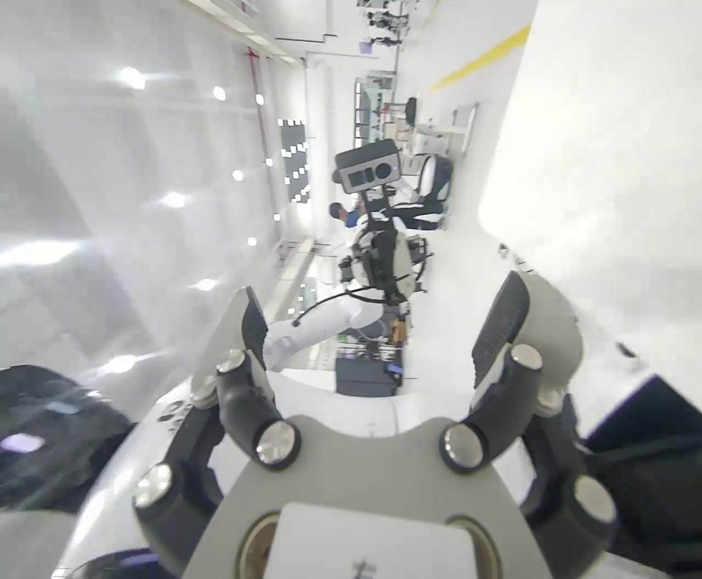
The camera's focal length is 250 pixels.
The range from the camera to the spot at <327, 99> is 7.30 metres.
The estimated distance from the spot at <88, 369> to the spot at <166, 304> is 1.41 metres.
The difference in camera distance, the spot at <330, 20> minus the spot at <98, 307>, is 2.40 metres.
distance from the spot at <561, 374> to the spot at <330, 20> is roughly 8.93 metres
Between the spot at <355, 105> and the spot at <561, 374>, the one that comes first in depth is the spot at <561, 374>.
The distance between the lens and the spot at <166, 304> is 4.79 metres.
